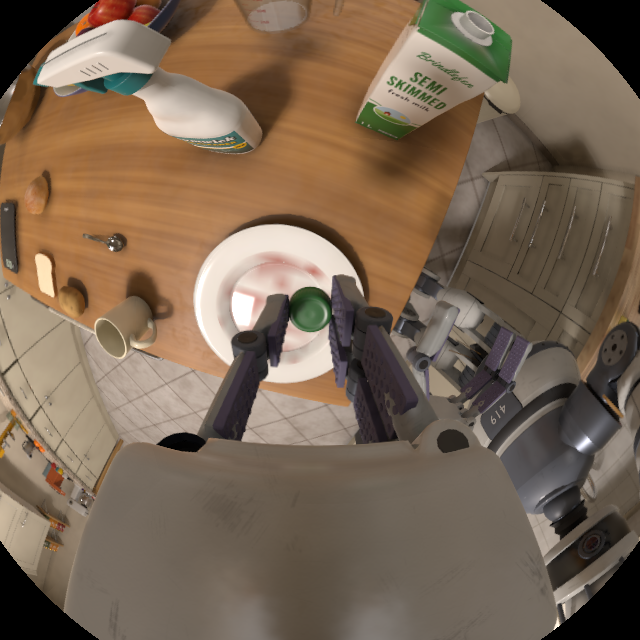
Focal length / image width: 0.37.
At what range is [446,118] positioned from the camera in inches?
8.94

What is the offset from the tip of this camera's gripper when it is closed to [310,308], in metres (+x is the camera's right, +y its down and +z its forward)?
(0.000, -0.008, 0.005)

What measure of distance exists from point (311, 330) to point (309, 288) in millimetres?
25

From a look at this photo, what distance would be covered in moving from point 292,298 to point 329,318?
0.082ft

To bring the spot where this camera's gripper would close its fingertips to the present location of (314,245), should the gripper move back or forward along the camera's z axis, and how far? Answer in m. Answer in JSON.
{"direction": "forward", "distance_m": 0.172}

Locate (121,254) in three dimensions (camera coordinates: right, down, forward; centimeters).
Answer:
(-35.7, -11.8, 30.4)

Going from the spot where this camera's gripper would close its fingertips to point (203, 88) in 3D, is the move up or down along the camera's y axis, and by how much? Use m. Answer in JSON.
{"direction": "up", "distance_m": 0.191}

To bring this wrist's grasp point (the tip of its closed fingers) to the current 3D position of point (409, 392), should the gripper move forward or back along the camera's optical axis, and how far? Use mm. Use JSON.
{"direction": "back", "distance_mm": 76}

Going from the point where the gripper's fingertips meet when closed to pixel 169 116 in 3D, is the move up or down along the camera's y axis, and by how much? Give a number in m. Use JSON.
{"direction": "up", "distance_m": 0.169}

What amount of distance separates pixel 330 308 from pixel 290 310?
0.92 inches

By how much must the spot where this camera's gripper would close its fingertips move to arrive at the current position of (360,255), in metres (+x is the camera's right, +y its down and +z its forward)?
(0.066, -0.096, 0.204)

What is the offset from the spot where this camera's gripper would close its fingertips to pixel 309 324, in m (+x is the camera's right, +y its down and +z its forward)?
(0.000, 0.002, 0.010)

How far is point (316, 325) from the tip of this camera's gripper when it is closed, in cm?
1.1

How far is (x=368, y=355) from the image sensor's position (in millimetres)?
83

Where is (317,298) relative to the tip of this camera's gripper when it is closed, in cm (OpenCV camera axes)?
(0.4, -1.3, 0.2)

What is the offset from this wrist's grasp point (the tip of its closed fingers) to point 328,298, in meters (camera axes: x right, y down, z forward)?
(0.011, -0.014, 0.010)

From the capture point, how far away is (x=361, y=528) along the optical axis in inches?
0.93

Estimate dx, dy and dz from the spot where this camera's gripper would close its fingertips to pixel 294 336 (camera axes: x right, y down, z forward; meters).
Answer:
(-0.036, 0.026, 0.257)

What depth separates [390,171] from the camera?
0.28 m

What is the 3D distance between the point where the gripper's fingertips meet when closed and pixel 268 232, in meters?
0.21
